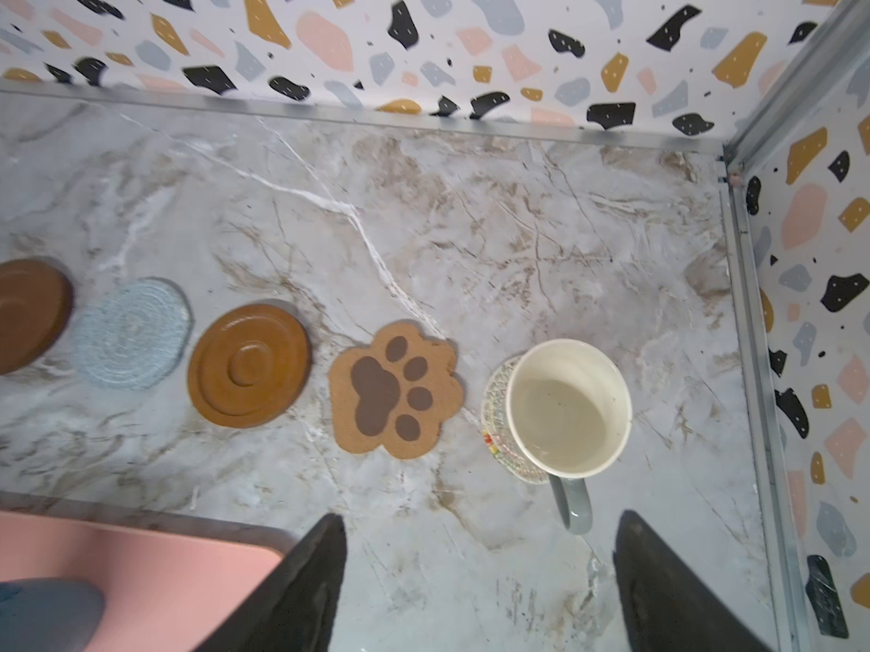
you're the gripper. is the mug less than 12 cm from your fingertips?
No.

